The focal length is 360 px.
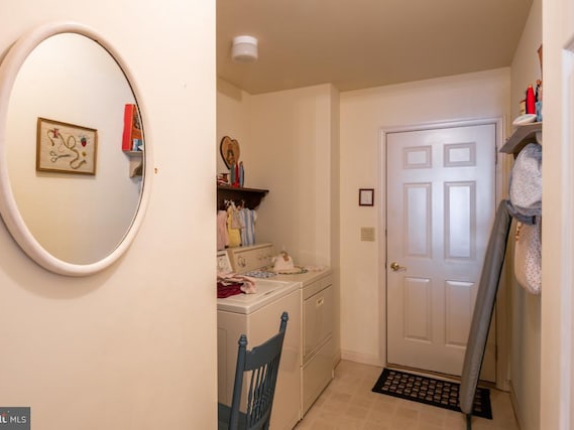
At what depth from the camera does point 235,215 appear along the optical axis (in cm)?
292

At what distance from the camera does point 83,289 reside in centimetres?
83

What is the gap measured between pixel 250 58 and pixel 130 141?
1.57m

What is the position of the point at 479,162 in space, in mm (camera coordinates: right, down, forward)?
(1524, -415, 2828)

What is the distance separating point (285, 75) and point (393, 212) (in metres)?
1.48

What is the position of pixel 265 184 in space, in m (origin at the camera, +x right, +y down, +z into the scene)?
(-0.20, -0.28, 3.31)

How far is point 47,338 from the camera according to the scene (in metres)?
0.75

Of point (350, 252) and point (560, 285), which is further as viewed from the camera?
point (350, 252)

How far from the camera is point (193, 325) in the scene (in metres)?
1.20

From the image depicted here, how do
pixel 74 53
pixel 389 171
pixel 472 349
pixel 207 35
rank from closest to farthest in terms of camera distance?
pixel 74 53 < pixel 207 35 < pixel 472 349 < pixel 389 171

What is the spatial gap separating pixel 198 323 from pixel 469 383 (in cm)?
186

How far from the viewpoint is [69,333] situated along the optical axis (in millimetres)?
795

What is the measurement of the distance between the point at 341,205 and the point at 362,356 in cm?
139

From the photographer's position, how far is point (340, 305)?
130 inches

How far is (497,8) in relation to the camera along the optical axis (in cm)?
195

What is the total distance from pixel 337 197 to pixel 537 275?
182 centimetres

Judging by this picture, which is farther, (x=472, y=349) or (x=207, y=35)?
(x=472, y=349)

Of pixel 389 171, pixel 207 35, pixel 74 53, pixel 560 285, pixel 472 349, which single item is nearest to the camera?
pixel 560 285

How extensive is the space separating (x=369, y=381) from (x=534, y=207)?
80.0 inches

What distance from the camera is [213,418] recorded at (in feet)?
4.34

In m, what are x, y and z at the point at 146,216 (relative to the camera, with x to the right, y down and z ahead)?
(-0.40, 0.00, 1.01)

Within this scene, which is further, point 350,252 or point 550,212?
point 350,252

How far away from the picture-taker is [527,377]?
6.73 ft
